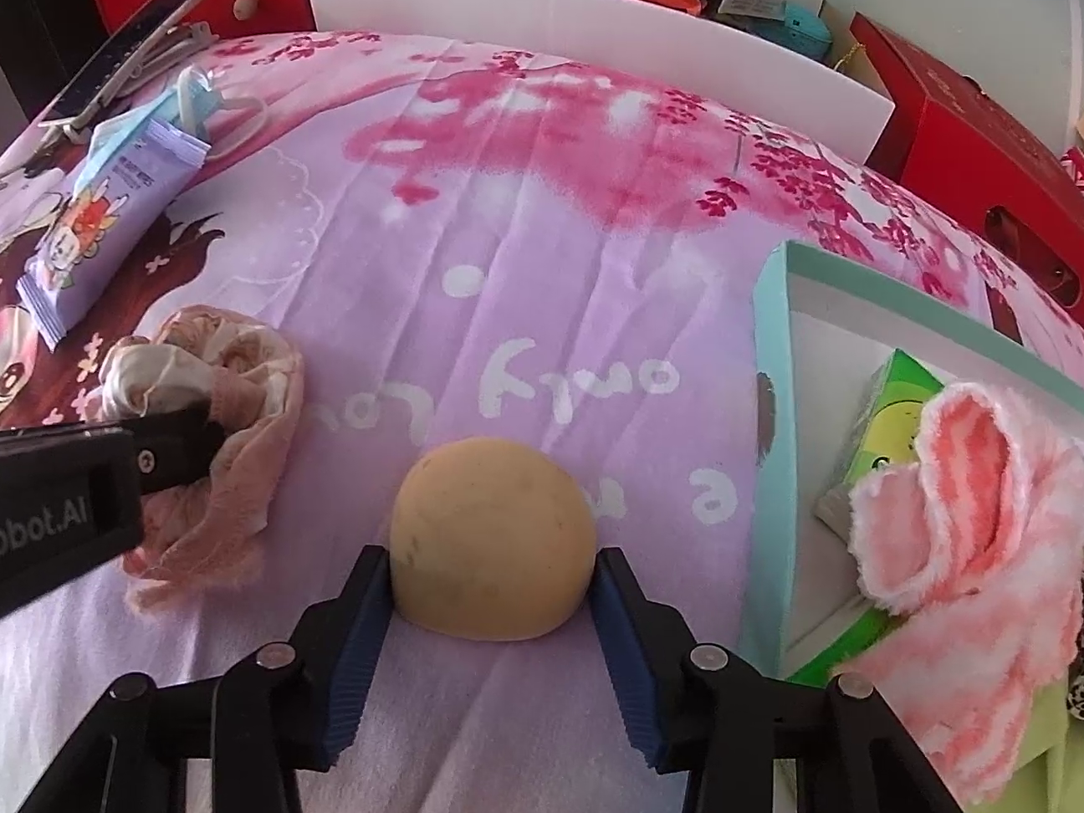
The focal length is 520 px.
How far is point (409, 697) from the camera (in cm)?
11.2
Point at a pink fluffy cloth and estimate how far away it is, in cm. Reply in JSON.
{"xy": [227, 360], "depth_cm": 13.3}
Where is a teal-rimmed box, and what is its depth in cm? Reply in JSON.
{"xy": [832, 319], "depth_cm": 15.6}
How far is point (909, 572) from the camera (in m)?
0.086
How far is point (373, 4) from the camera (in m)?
0.269
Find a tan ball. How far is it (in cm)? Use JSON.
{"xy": [493, 537], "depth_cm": 11.0}
